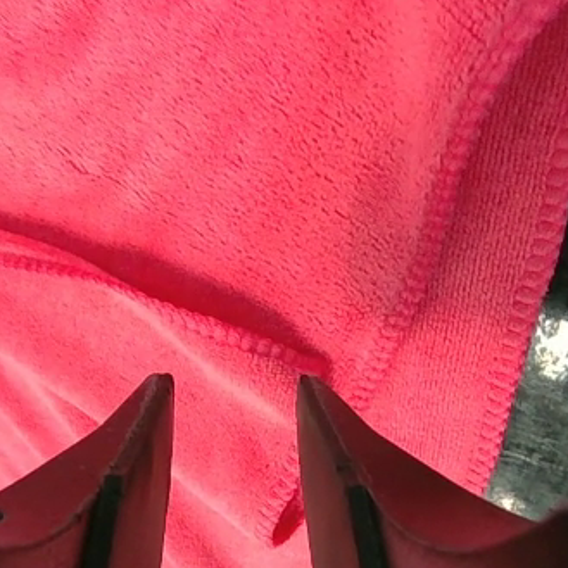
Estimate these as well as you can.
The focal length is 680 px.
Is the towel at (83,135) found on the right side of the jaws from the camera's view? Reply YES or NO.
NO
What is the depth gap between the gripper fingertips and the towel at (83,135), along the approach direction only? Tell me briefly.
Looking down the gripper's axis, the fingertips are behind the towel at (83,135) by 0.069 metres.
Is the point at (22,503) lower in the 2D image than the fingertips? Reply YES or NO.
YES.
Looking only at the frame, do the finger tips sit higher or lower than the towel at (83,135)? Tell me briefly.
In the frame, the finger tips appear lower than the towel at (83,135).
